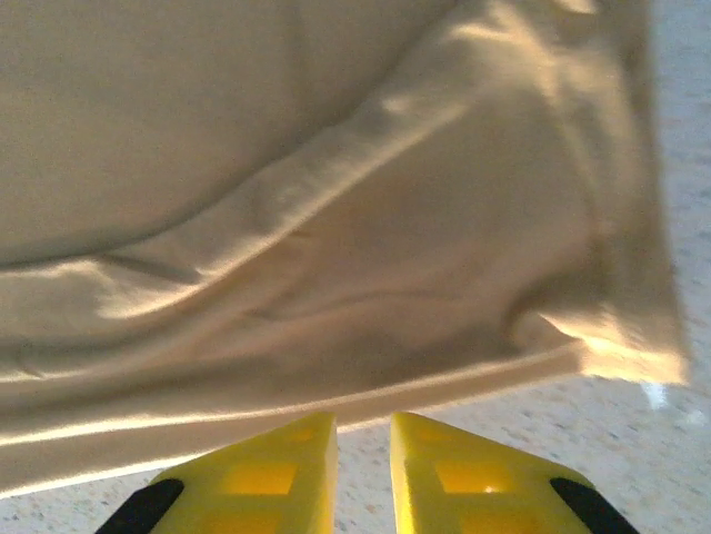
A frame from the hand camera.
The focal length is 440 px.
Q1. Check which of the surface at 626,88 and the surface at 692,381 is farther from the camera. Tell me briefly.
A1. the surface at 692,381

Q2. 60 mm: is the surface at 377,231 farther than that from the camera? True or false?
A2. True

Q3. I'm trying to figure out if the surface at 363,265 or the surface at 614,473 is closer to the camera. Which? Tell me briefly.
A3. The surface at 363,265, I think.

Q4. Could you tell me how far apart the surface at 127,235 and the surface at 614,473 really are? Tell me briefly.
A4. Close to 190 mm.

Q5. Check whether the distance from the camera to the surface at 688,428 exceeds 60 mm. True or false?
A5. True

